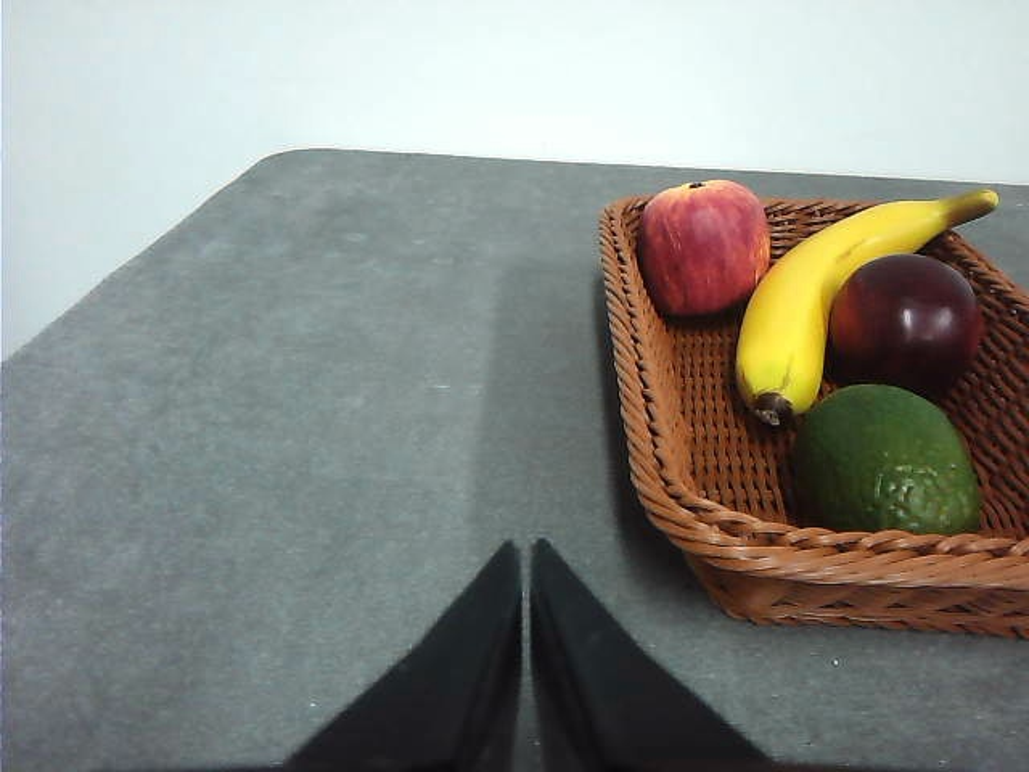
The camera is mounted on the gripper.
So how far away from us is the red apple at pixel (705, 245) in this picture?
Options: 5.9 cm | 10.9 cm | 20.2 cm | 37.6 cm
37.6 cm

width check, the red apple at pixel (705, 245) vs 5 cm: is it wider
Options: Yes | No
Yes

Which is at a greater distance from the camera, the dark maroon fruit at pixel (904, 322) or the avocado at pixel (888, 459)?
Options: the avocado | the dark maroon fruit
the dark maroon fruit

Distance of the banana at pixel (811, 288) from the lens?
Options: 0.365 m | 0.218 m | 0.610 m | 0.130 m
0.365 m

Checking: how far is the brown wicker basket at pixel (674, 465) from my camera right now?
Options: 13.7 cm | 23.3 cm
23.3 cm

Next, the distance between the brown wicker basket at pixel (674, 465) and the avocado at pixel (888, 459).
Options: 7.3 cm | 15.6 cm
7.3 cm

